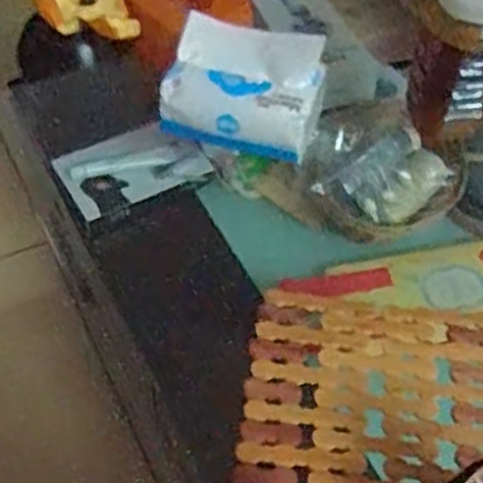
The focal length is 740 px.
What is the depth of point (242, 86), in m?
0.646
